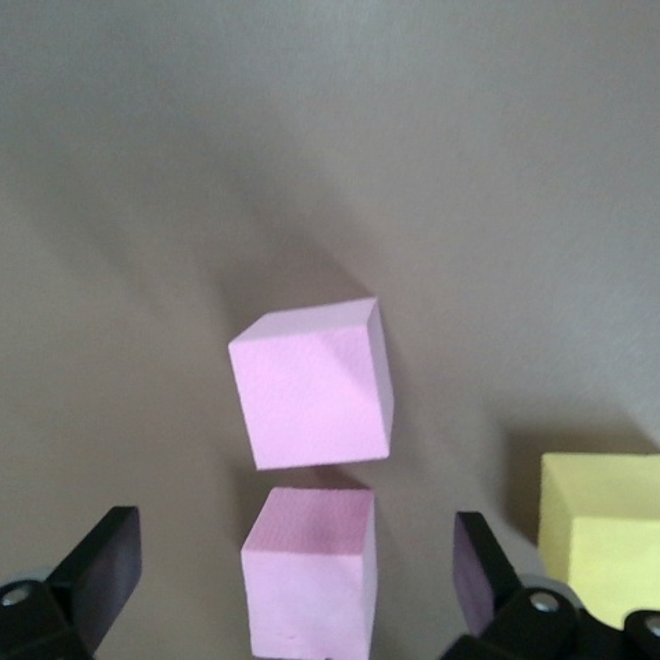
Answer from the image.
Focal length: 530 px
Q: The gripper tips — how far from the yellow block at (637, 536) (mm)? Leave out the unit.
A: 153
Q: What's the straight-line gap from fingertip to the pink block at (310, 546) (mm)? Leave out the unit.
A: 101
